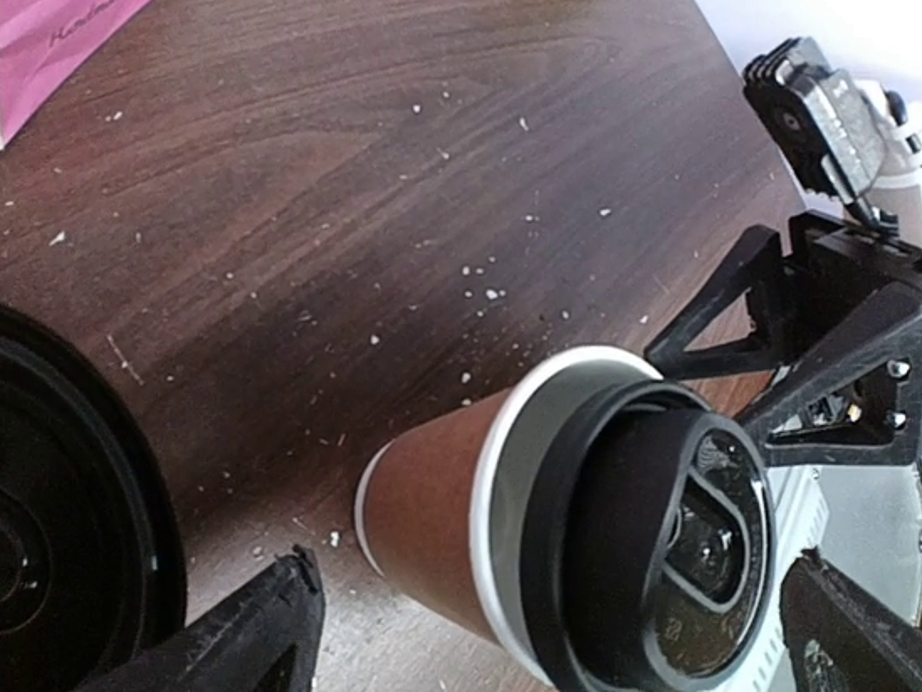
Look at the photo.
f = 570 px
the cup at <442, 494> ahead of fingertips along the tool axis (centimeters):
3.2
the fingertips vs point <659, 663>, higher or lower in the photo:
higher
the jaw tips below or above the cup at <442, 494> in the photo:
below
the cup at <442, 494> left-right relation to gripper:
left
